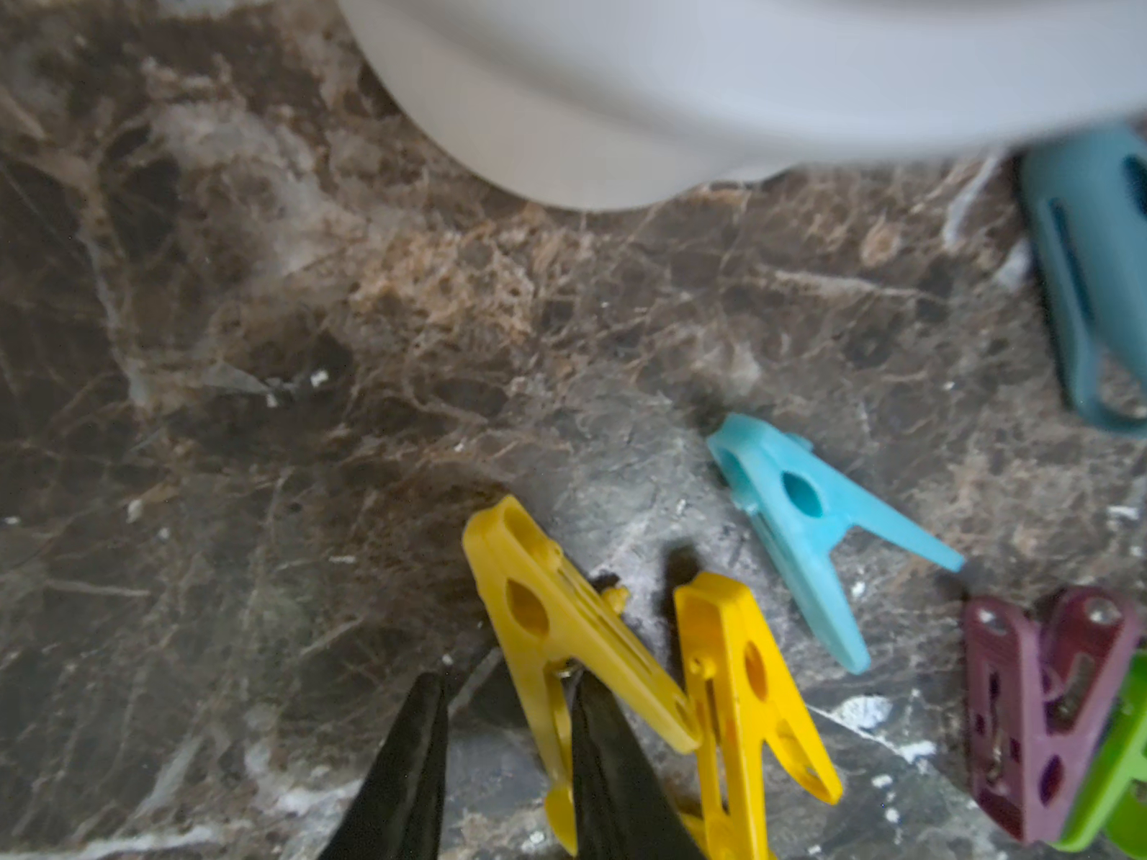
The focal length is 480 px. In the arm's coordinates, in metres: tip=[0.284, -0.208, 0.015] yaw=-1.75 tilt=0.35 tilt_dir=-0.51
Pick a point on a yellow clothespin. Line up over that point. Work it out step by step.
Yellow clothespin: pixel (554, 624)
Where the gripper would land: (504, 683)
Gap right in the picture ≈ 0.008 m
Gap up in the picture ≈ 0.020 m
Picture right, in the arm's axes = (cos(yaw), sin(yaw)) = (cos(-1.75), sin(-1.75)) = (-0.178, -0.984)
Picture up, in the arm's axes = (-sin(yaw), cos(yaw)) = (0.984, -0.178)
Move = gap right × picture right + gap up × picture up = 0.008 × (-0.178, -0.984) + 0.020 × (0.984, -0.178) = (0.018, -0.011) m
New position = tip + move = (0.284, -0.208) + (0.018, -0.011) = (0.302, -0.219) m
Length of the move = √(0.018² + (-0.011)²) = 0.021 m
Lined up before moving (within 0.02 m)? 0.021 ≥ 0.02, so no
